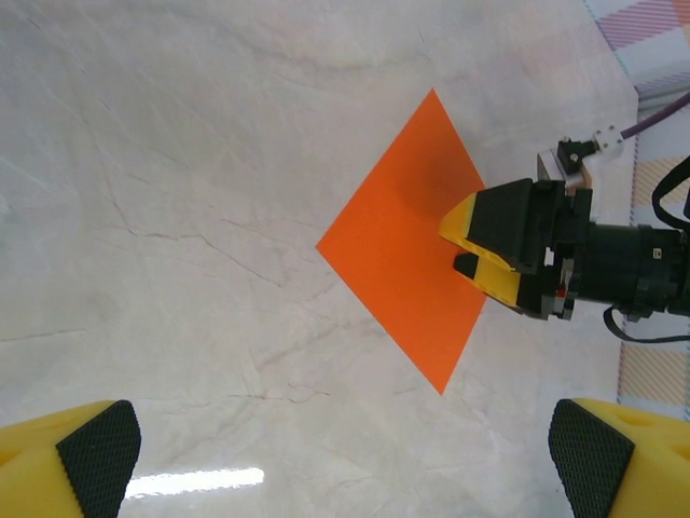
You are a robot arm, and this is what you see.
**Question:** From the camera, how far is the paper @ column 404, row 243 in inches?
**Answer:** About 13.3 in.

**Question:** Judge whether the spot at column 350, row 489 lies more than 5 in away from the camera. Yes or no?
**Answer:** Yes.

**Question:** Order the spot at column 43, row 65 and the spot at column 212, row 441 by distance to the camera: which is closest?
**Answer:** That's the spot at column 43, row 65.

**Question:** The spot at column 483, row 397 or the spot at column 425, row 321: which one is nearer the camera?
**Answer:** the spot at column 425, row 321

